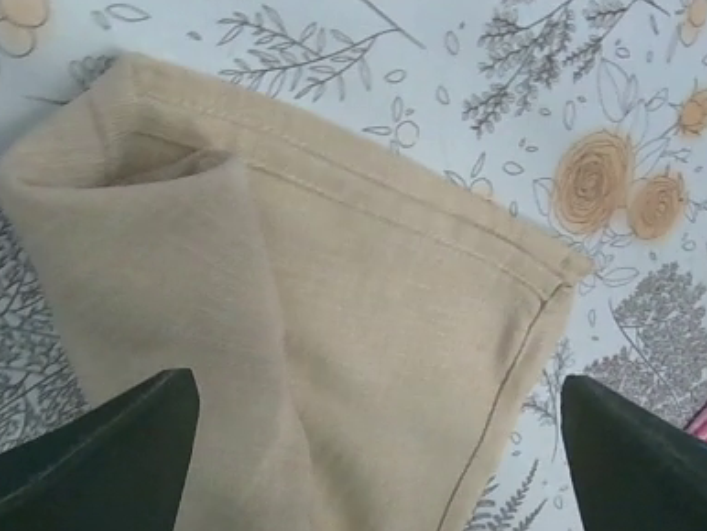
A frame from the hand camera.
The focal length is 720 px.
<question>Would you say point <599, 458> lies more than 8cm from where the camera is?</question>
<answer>Yes</answer>
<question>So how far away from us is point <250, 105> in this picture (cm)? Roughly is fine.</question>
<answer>19cm</answer>
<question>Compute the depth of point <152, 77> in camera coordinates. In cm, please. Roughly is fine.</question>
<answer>18cm</answer>
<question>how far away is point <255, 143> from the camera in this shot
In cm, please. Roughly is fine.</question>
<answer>20cm</answer>
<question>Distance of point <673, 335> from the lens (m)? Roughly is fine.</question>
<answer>0.32m</answer>
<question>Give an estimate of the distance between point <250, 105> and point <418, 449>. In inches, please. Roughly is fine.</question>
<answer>6in</answer>
